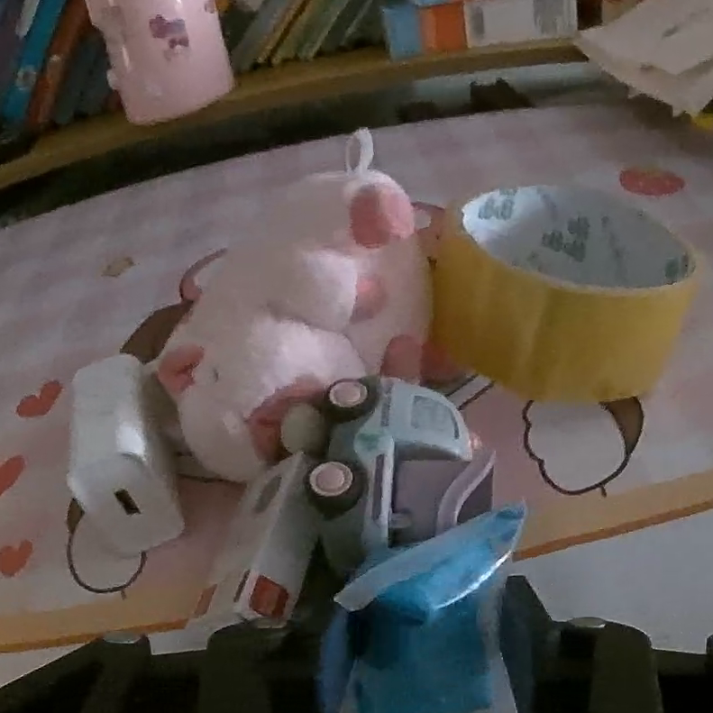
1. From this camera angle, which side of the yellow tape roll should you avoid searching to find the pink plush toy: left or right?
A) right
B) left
A) right
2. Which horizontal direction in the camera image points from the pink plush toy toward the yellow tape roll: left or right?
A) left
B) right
B) right
